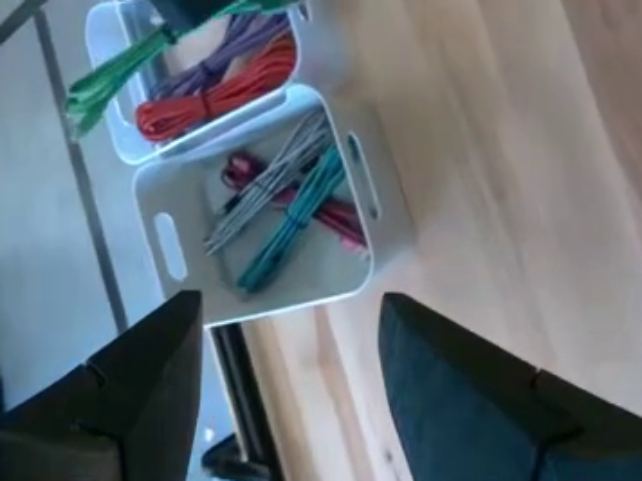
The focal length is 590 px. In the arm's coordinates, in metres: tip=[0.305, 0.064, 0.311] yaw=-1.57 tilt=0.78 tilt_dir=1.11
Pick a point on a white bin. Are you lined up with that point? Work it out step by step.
White bin: at (181, 193)
Going straight down, the gripper lands at: (615, 248)
Gap right in the picture ~ -0.318 m
Gap up in the picture ~ 0.038 m
Picture right, in the arm's axes = (cos(yaw), sin(yaw)) = (cos(-1.57), sin(-1.57)) = (0.001, -1.000)
Picture up, in the arm's axes = (-sin(yaw), cos(yaw)) = (1.000, 0.001)
Move = gap right * picture right + gap up * picture up = -0.318 * (0.001, -1.000) + 0.038 * (1.000, 0.001) = (0.038, 0.318) m
Target = tip + move = (0.305, 0.064) + (0.038, 0.318) = (0.343, 0.382) m
Length of the move = sqrt(0.038**2 + 0.318**2) = 0.320 m
Lined up (within 0.02 m)? 0.320 >= 0.02, so no
